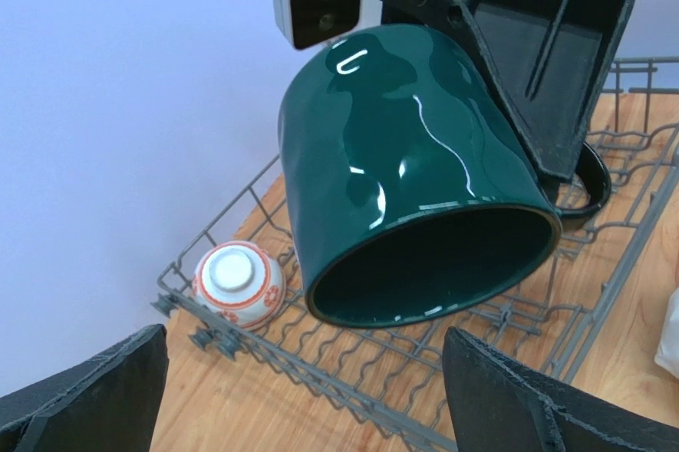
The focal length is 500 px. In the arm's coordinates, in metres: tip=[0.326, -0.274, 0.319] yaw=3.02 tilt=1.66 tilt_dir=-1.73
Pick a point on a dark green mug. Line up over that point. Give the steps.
Dark green mug: pixel (384, 149)
Where the gripper would land: below the image
Error right in the image ~ 0.037 m
Error up in the image ~ 0.048 m
Image right, in the arm's axes = (cos(yaw), sin(yaw)) = (cos(3.02), sin(3.02)) = (-0.993, 0.121)
Image up, in the arm's axes = (-sin(yaw), cos(yaw)) = (-0.121, -0.993)
Move = error right * image right + error up * image up = 0.037 * (-0.993, 0.121) + 0.048 * (-0.121, -0.993) = (-0.043, -0.043) m
Target = tip + move = (0.326, -0.274) + (-0.043, -0.043) = (0.283, -0.317) m
Length of the move = sqrt((-0.043)**2 + (-0.043)**2) = 0.061 m
Lined up to begin with (within 0.02 m)? 0.061 >= 0.02, so no
